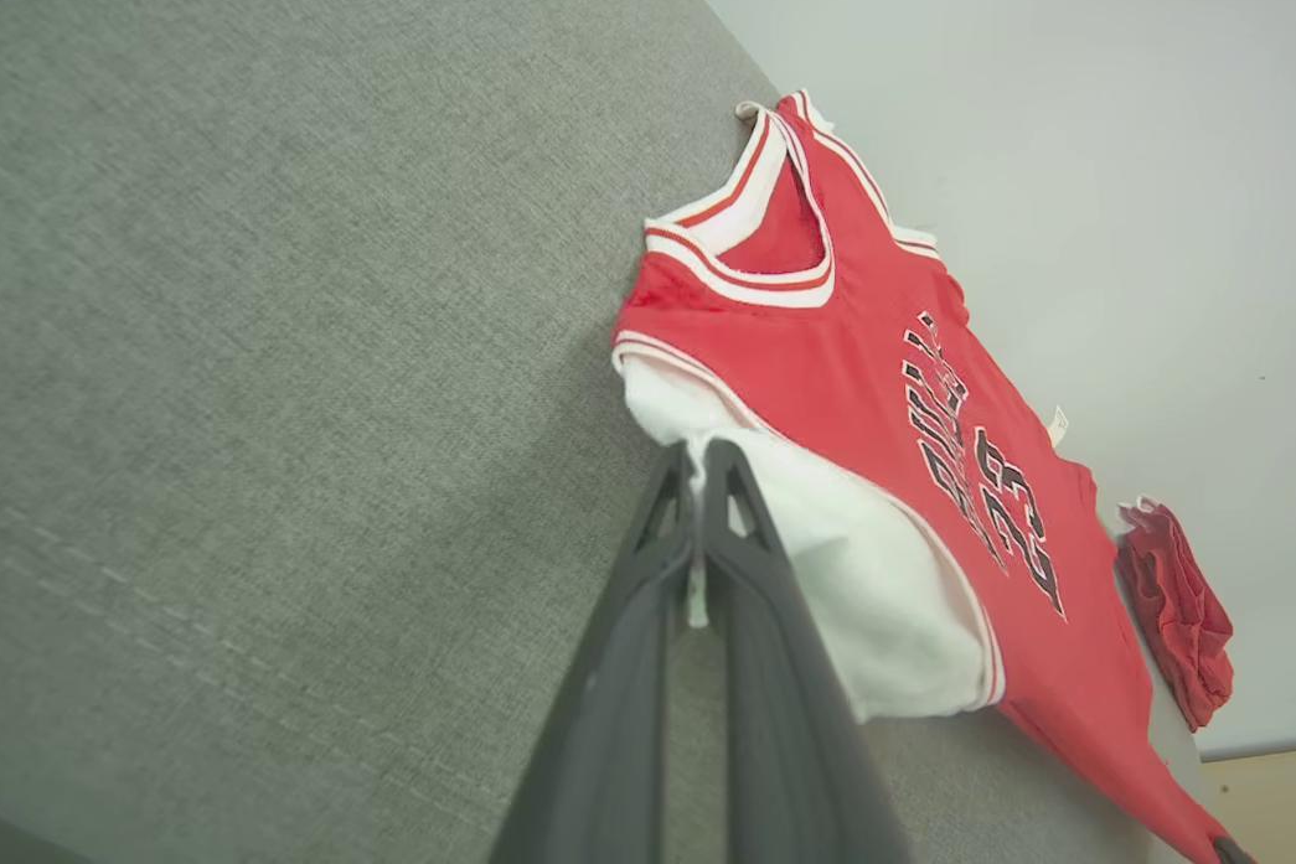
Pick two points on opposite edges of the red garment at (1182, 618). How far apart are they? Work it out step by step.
Real size ≈ 17.6 cm
Edge pixels: (1132, 505), (1221, 704)
Size in pixels = sqrt((1221 - 1132)^2 + (704 - 505)^2) = 218 px
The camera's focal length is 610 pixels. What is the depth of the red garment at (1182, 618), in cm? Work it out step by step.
Depth = focal length * real size / size in pixels = 610 * 17.6 / 218 = 49.2 cm
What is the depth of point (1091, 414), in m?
0.756
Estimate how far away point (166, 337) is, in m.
0.118
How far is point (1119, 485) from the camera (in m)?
0.815
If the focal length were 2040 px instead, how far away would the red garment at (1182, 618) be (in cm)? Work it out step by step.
Depth = focal length * real size / size in pixels = 2040 * 17.6 / 218 = 164.7 cm
